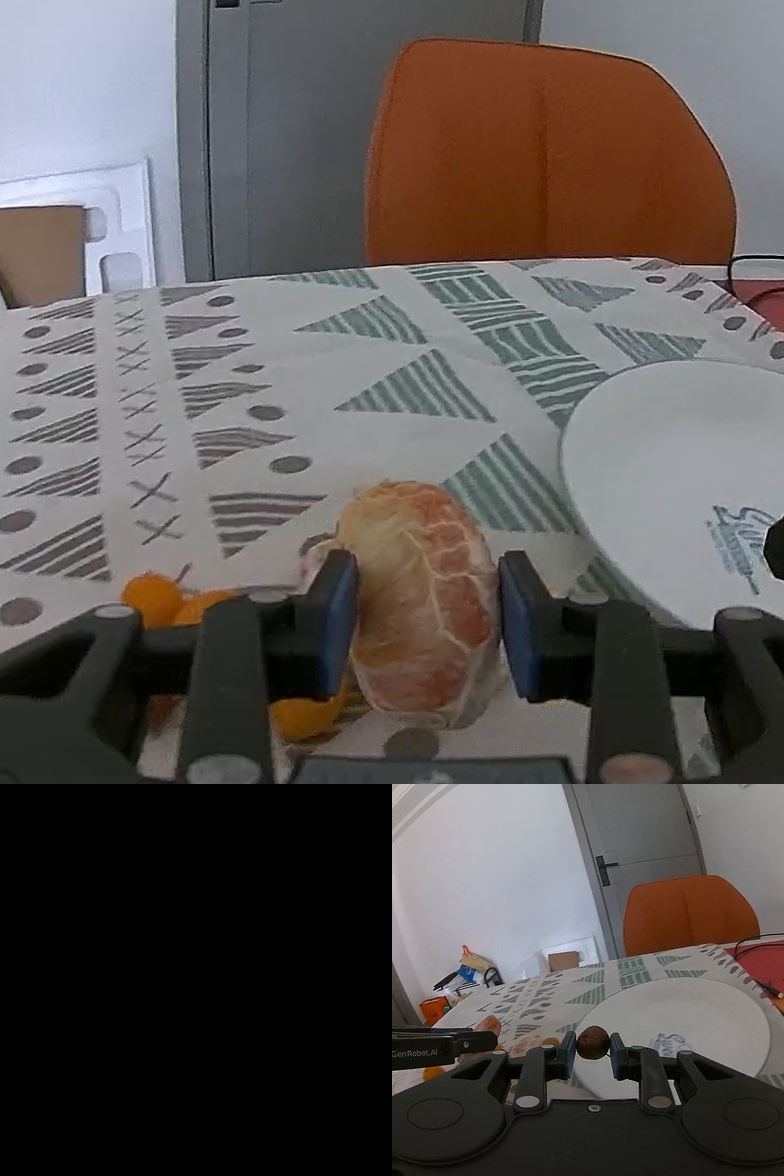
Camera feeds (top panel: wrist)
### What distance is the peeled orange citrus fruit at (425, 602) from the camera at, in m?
0.134

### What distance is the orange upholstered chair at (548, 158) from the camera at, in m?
0.796

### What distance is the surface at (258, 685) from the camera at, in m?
0.077

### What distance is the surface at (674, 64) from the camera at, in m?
1.176

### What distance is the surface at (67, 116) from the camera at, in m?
1.413

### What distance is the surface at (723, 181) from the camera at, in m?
0.782

